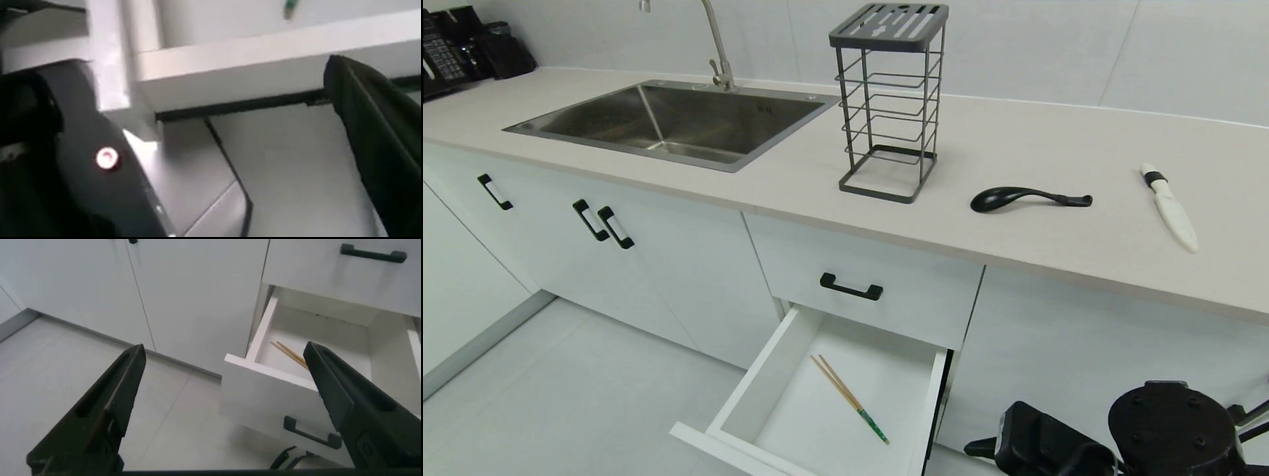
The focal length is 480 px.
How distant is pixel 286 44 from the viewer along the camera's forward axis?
305 mm

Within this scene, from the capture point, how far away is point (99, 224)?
0.571 m

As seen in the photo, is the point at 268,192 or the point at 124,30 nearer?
the point at 124,30

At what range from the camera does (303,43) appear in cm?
30.5

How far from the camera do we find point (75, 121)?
585 millimetres

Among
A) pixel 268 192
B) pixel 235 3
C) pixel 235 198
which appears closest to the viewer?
pixel 235 3

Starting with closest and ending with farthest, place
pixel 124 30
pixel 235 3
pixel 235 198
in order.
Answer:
1. pixel 124 30
2. pixel 235 3
3. pixel 235 198

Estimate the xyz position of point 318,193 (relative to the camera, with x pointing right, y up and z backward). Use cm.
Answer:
(14.6, -10.5, -72.7)

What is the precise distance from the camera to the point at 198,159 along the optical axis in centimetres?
56.9

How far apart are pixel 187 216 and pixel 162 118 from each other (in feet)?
0.490

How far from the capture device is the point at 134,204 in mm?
559

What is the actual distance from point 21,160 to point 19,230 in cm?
9.1

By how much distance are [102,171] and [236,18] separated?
261 mm

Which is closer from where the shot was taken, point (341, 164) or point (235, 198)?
point (235, 198)

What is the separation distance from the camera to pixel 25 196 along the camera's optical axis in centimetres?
60.2

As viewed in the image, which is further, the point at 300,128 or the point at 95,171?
the point at 300,128

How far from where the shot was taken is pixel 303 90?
42.2 cm

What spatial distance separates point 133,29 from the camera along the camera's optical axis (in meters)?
0.302

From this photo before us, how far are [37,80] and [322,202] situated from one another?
0.433 meters

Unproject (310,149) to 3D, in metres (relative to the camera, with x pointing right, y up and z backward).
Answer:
(0.139, -0.042, -0.734)

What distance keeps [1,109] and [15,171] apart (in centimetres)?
8.5

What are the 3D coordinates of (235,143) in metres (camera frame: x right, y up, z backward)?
(0.033, -0.036, -0.743)

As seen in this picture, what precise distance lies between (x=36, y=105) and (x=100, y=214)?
0.584 feet
